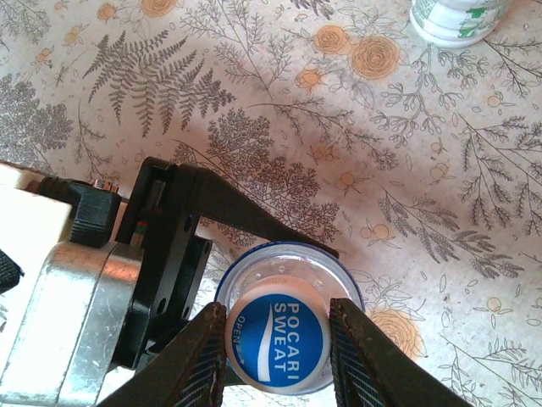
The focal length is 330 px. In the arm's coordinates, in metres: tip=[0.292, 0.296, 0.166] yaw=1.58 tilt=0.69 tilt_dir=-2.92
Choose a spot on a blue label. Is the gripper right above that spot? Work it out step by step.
Blue label: pixel (277, 337)
Spot straight below the gripper: (279, 317)
Error right in the picture ≈ 0.001 m
Error up in the picture ≈ -0.004 m
Picture right, in the arm's axes = (cos(yaw), sin(yaw)) = (cos(1.58), sin(1.58)) = (-0.009, 1.000)
Picture up, in the arm's axes = (-sin(yaw), cos(yaw)) = (-1.000, -0.009)
Move = error right · picture right + error up · picture up = 0.001 · (-0.009, 1.000) + (-0.004) · (-1.000, -0.009) = (0.004, 0.001) m
Target = tip + move = (0.292, 0.296) + (0.004, 0.001) = (0.296, 0.297) m
Length of the move = √(0.004² + 0.001²) = 0.004 m
Lined up (within 0.02 m)? 0.004 < 0.02, so yes
